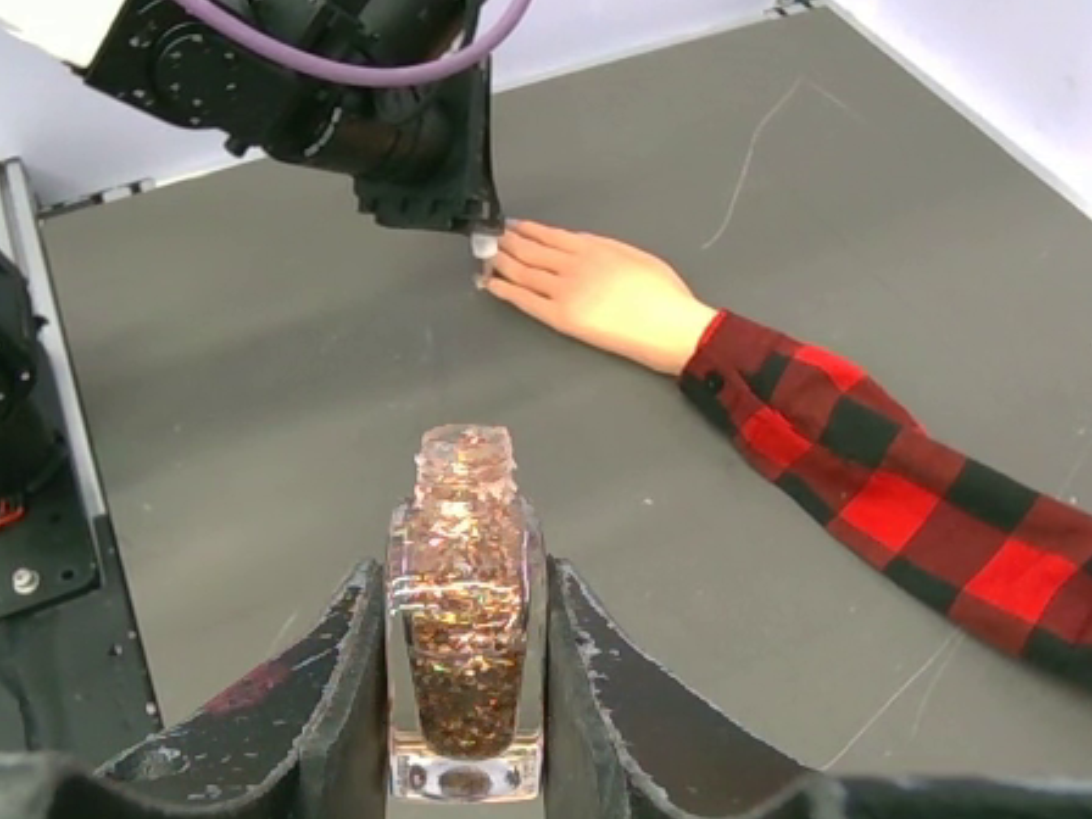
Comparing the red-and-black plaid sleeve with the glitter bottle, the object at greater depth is the red-and-black plaid sleeve.
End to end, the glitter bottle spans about 5.2 cm.
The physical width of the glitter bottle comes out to 2.0 cm.
